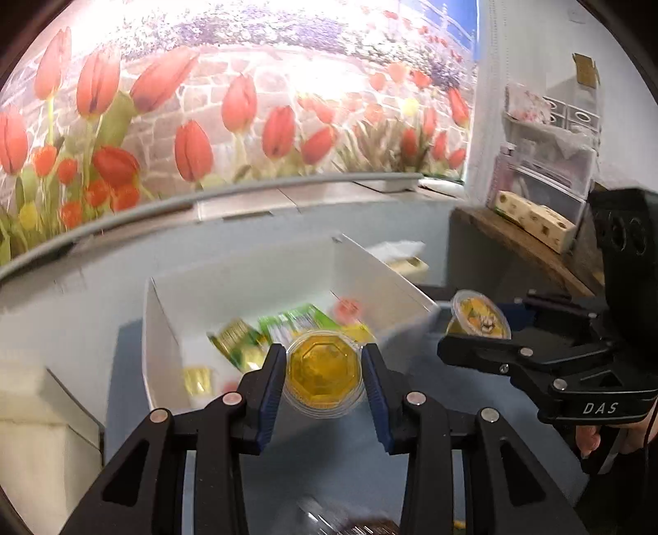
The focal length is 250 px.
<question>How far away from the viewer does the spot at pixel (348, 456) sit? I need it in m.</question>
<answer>The depth is 0.224m.</answer>
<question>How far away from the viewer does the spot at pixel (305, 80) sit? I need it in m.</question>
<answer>The depth is 0.320m.</answer>
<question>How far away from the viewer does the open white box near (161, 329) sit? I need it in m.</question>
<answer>The depth is 0.255m.</answer>
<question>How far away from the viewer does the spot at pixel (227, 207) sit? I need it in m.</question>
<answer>The depth is 0.441m.</answer>
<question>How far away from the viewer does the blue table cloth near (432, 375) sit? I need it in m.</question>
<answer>The depth is 0.316m.</answer>
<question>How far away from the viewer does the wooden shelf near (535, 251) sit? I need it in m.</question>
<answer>The depth is 0.446m.</answer>
